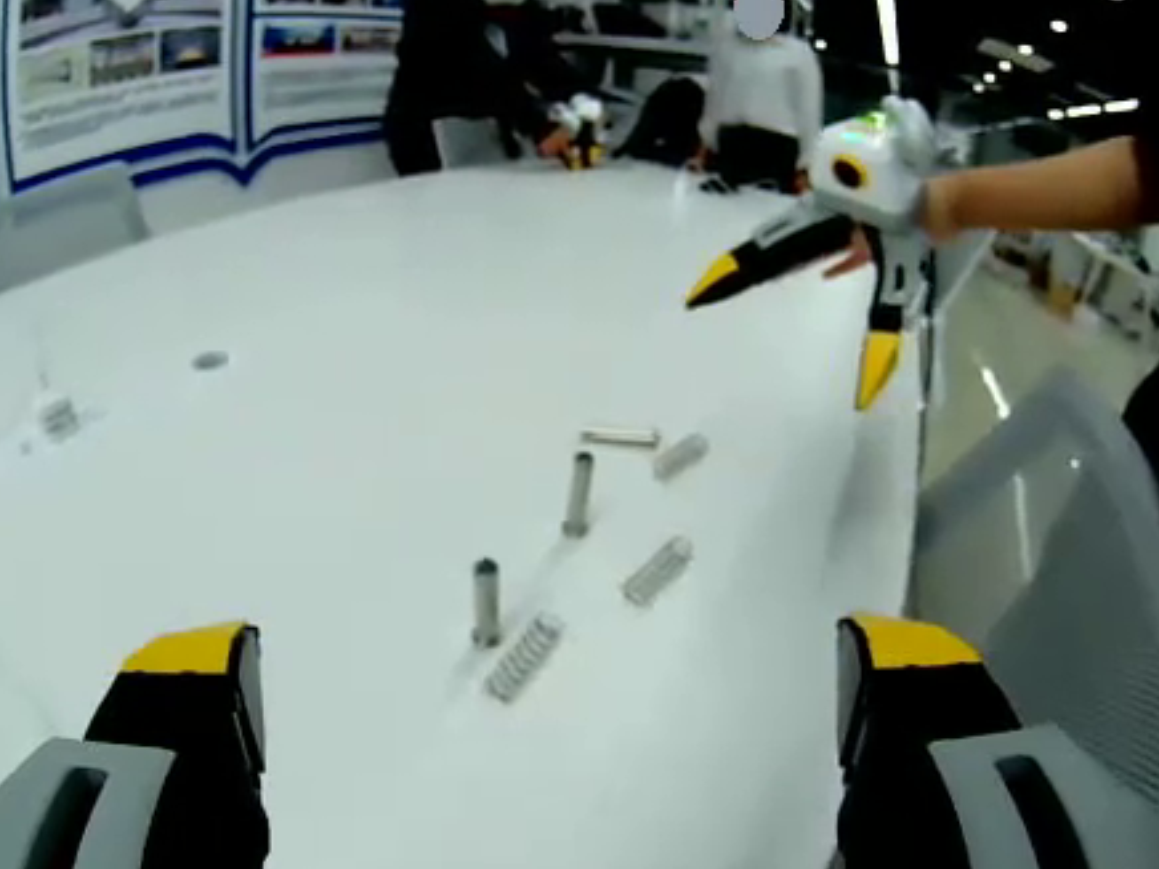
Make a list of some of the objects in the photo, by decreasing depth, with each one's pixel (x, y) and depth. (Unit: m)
black backpack: [665, 131], 2.093 m
gray mesh chair: [458, 142], 1.482 m
metal pin: [692, 447], 0.417 m
metal pin: [578, 503], 0.325 m
metal pin: [644, 585], 0.303 m
metal spring: [525, 657], 0.250 m
metal pin: [487, 612], 0.250 m

